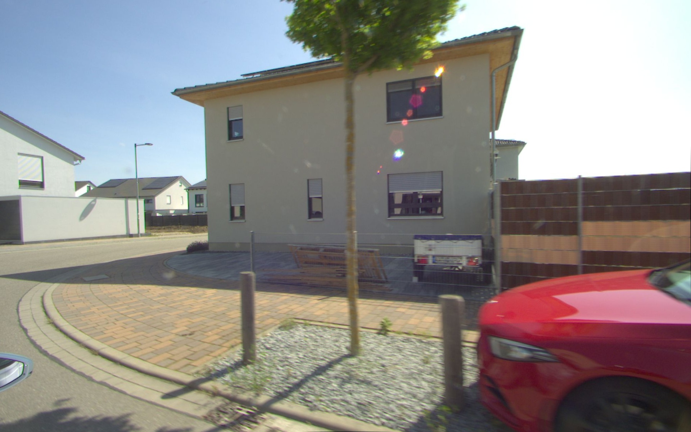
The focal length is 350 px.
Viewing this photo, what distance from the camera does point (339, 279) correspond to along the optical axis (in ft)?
22.5

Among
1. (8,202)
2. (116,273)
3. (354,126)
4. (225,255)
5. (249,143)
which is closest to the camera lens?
(354,126)

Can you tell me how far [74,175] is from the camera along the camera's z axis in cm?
2724

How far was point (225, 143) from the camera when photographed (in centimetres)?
1312

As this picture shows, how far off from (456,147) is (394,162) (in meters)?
1.87

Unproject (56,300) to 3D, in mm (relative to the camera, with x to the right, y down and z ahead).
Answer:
(-5462, 1411, 6671)

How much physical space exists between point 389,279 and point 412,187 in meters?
4.21

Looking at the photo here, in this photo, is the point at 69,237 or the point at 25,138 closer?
the point at 69,237

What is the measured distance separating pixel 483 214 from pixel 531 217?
4.88 m

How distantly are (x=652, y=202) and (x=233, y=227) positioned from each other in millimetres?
11820

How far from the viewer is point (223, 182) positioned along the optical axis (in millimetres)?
13226

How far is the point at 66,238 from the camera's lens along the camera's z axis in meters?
21.2

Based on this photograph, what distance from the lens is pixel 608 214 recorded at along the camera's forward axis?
16.0 ft

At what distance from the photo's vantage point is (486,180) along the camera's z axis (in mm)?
9990

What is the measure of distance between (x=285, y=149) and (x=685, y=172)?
1023 cm

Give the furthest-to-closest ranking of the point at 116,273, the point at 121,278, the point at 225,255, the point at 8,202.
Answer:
the point at 8,202
the point at 225,255
the point at 116,273
the point at 121,278

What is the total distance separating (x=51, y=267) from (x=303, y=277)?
373 inches

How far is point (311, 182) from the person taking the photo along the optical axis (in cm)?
1200

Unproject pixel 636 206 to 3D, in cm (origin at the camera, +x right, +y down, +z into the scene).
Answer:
(390, -20, 474)

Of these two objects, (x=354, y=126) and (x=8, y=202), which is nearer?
(x=354, y=126)

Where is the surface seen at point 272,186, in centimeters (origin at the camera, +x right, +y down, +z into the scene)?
(-260, -121, 1247)

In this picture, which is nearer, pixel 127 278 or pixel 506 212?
pixel 506 212

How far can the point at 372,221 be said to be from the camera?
1121 cm
